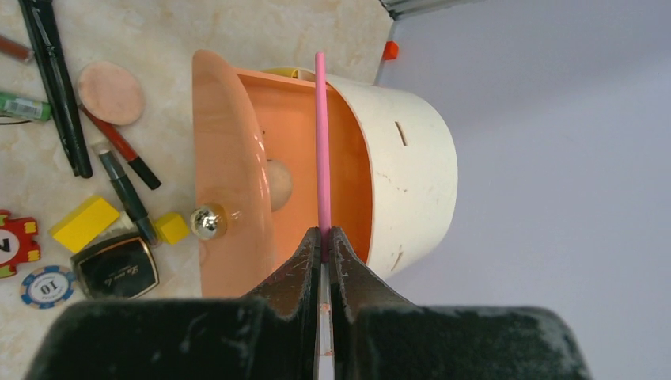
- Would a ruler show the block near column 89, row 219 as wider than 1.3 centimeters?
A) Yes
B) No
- A)
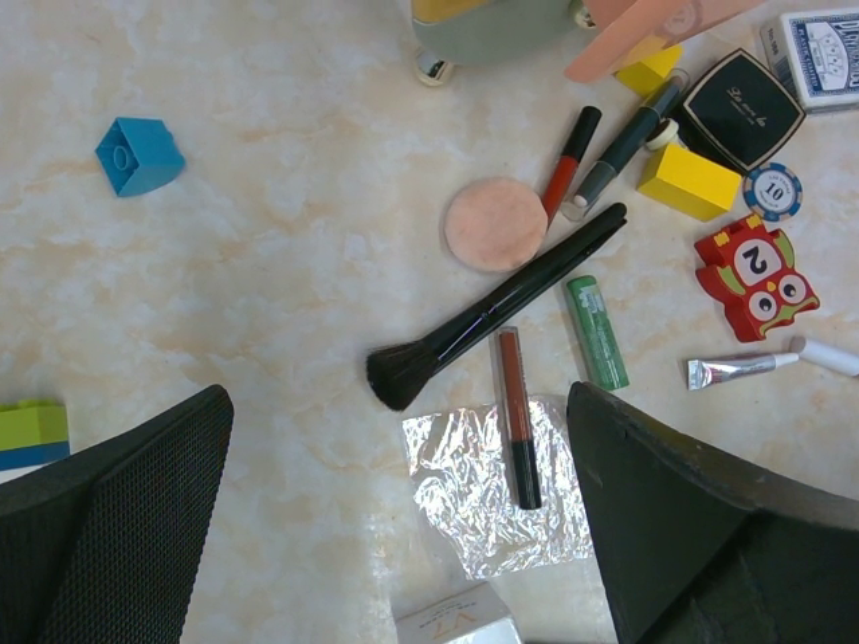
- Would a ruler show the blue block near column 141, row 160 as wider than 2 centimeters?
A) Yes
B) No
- A)
